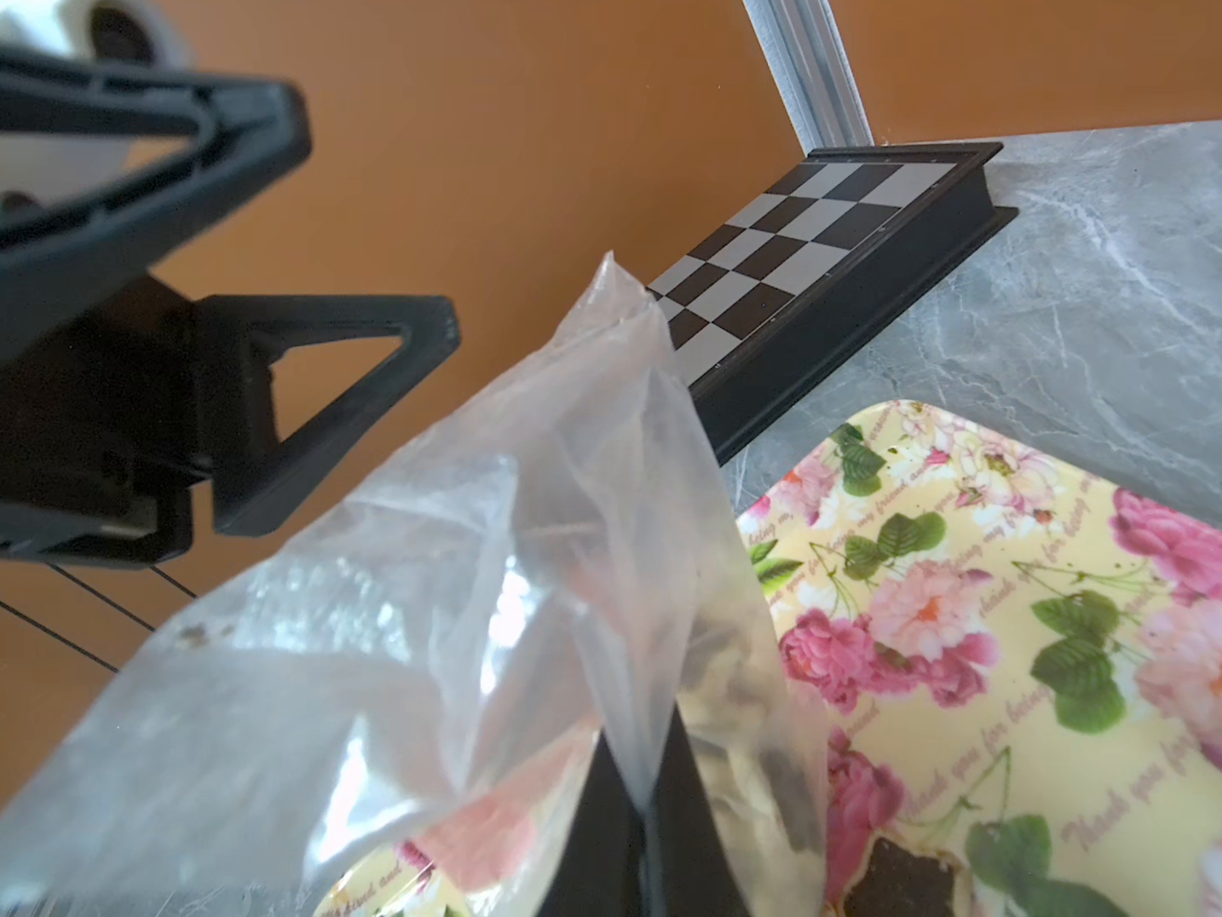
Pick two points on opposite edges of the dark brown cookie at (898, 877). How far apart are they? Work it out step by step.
Actual size ≈ 2.0 cm
Opposite edges: (862, 877), (953, 877)
Size in the image = 953 - 862 = 91 px
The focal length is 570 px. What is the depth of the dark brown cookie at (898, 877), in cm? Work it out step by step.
Depth = focal length * actual size / size in the image = 570 * 2.0 / 91 = 12.5 cm
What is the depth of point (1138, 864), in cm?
11.8
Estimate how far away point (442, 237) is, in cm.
42.6
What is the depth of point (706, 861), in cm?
6.1
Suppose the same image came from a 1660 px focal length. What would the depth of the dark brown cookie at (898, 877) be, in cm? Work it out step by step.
Depth = focal length * actual size / size in the image = 1660 * 2.0 / 91 = 36.5 cm
